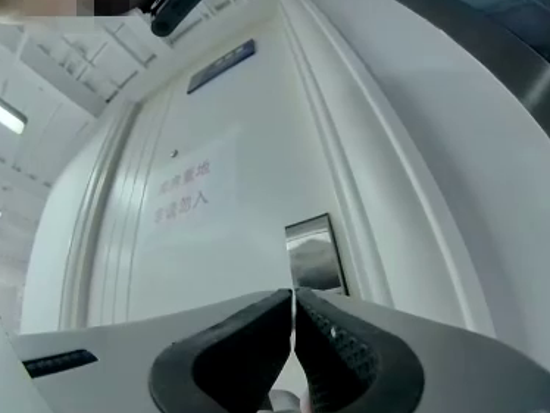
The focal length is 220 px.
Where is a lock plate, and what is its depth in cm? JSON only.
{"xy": [315, 256], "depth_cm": 27.9}
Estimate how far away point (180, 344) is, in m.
0.057
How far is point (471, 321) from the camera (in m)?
0.135
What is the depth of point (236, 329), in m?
0.067
